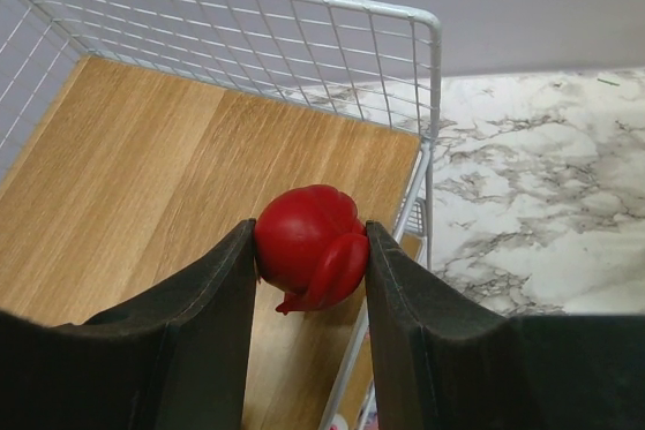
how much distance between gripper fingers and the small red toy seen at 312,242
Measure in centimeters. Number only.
2.5
